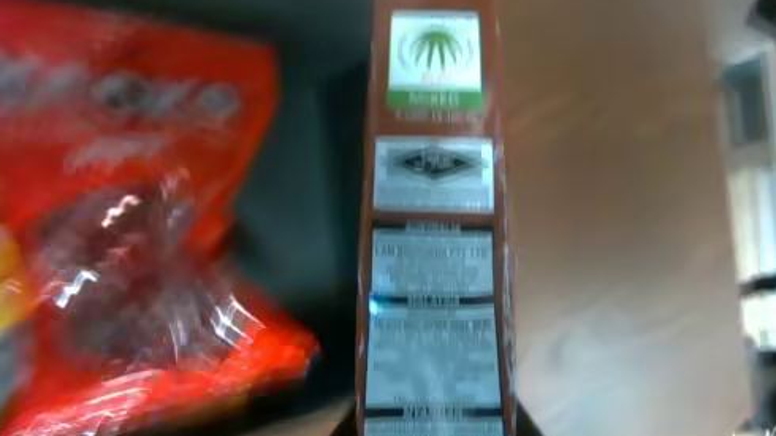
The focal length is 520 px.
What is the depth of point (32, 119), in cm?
17.4
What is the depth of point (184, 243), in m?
0.20
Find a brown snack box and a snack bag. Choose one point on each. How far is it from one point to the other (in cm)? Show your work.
Brown snack box: pixel (436, 362), depth ≈ 6.9 cm
Snack bag: pixel (98, 108), depth ≈ 18.7 cm
Difference across the image ≈ 13.8 cm
Depth difference = 18.7 - 6.9 = 11.8 cm
Straight-line distance = sqrt(difference across the image^2 + depth difference^2) = sqrt(13.8^2 + 11.8^2) = 18.2 cm
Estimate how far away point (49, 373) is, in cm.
17.6
